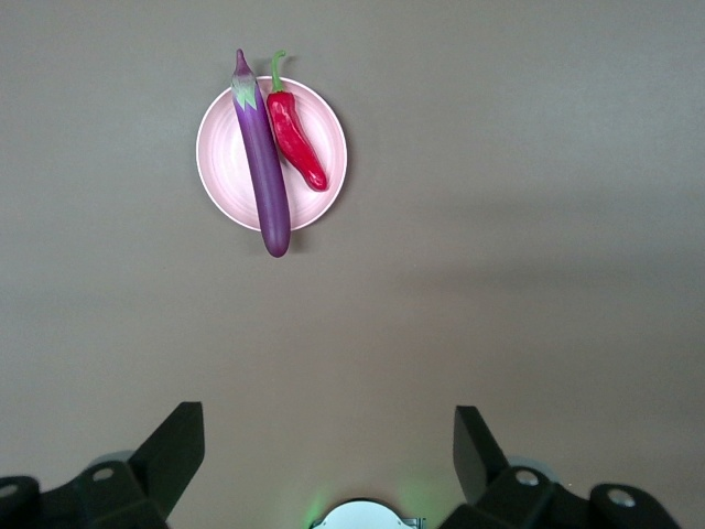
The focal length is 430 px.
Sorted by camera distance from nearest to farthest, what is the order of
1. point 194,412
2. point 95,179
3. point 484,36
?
point 194,412
point 484,36
point 95,179

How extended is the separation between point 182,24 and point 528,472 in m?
0.624

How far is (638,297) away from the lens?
24.15 inches

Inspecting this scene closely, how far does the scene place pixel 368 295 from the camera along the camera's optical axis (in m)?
0.624

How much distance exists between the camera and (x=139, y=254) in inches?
24.28

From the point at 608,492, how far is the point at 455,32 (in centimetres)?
56.2

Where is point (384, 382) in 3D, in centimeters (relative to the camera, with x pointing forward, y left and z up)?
(65.9, -4.5, -17.5)

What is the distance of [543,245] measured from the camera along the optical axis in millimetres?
599

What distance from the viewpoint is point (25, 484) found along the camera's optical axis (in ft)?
0.364

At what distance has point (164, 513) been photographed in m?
0.125

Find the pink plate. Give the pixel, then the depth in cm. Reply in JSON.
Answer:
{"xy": [226, 164], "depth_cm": 57.5}

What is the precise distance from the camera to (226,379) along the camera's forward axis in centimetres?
66.5

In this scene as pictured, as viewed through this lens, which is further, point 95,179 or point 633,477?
point 633,477

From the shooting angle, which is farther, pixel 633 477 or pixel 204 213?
pixel 633 477

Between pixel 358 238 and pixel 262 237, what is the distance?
135 mm

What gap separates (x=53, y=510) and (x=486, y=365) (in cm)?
61.7

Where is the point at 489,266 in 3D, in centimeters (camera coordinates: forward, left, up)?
(60.8, -19.0, 0.5)

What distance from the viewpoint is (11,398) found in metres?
0.683
